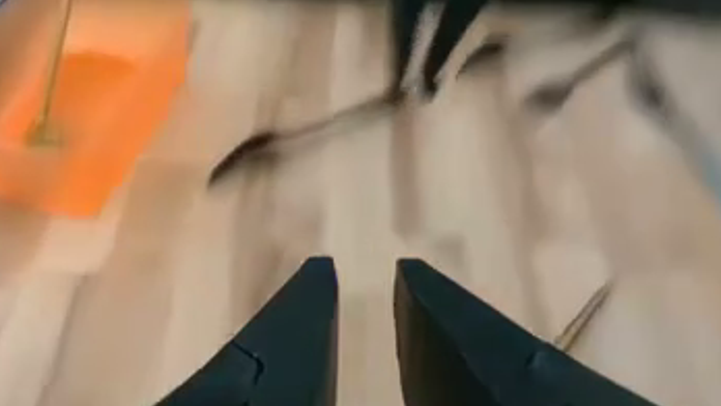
Prompt: What's the depth of the point at (243, 216) in this frame?
Response: Approximately 43.2cm.

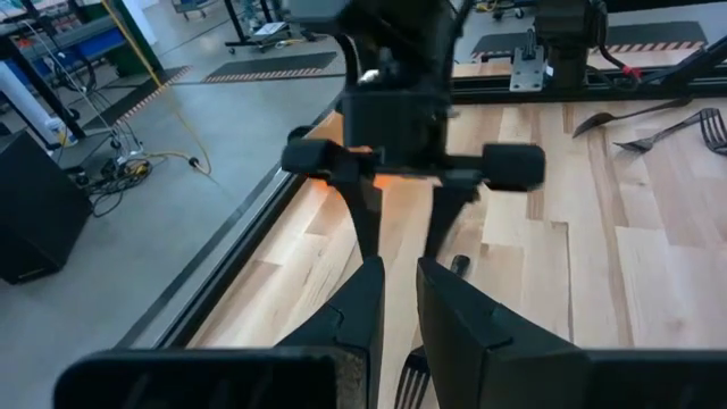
Prompt: What's the depth of the point at (675, 386) in this frame?
Response: Approximately 3.6cm.

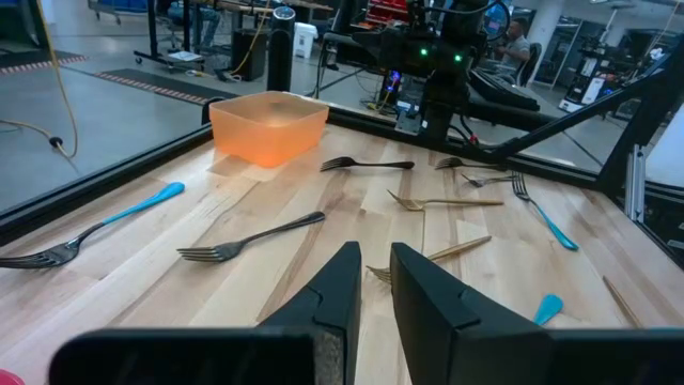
Prompt: What's the depth of the point at (627, 325) in this frame?
Response: Approximately 35.1cm.

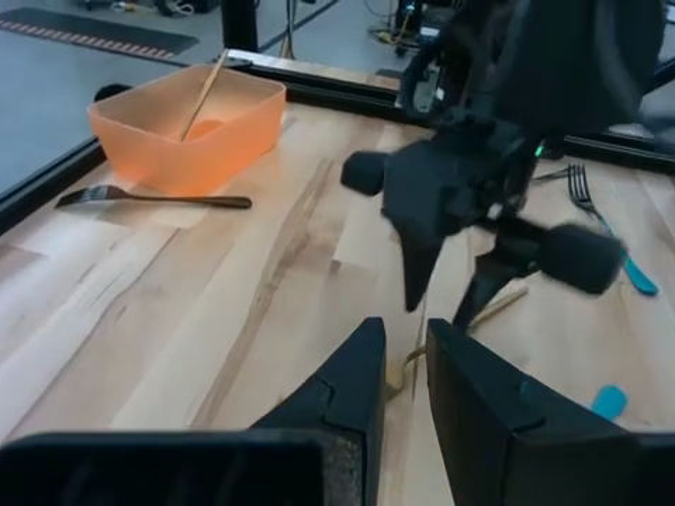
Prompt: What's the depth of the point at (336, 242) in this frame?
Response: Approximately 42.5cm.

